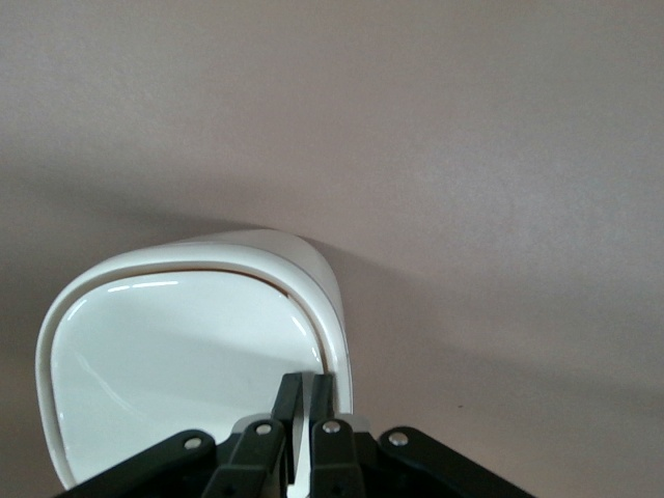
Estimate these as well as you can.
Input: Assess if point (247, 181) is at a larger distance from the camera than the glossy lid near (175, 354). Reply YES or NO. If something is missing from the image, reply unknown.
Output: YES
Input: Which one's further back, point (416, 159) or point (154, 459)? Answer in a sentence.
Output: Point (416, 159) is more distant.
